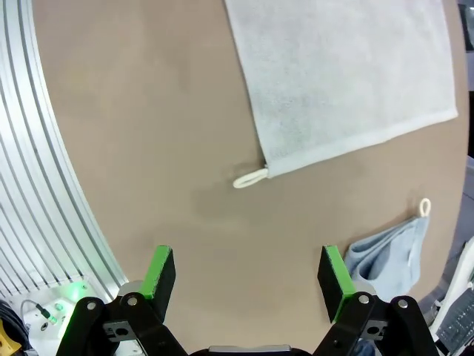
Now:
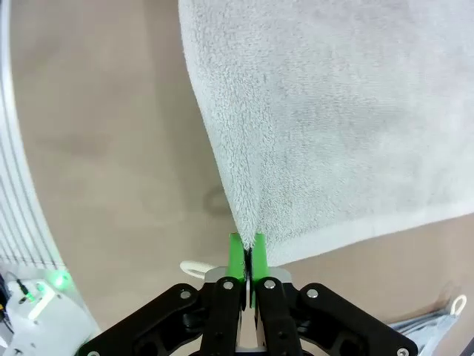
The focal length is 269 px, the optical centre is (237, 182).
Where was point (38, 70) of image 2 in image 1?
[76, 77]
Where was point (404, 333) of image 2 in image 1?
[389, 239]
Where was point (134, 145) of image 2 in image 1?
[172, 122]
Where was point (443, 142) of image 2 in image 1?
[376, 85]
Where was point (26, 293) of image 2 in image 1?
[48, 316]
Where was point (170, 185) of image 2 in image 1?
[202, 147]
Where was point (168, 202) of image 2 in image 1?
[202, 161]
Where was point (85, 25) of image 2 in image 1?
[119, 37]
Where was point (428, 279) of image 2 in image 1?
[394, 190]
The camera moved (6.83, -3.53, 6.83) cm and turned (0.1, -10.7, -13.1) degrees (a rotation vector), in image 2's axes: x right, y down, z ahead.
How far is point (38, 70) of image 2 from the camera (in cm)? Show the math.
Match in image 1: (76, 77)
Lens distortion: too large to triangulate
Depth: about 14.8 cm
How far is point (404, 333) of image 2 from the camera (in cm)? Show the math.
Match in image 1: (389, 239)
Lens distortion: too large to triangulate
Depth: about 23.2 cm
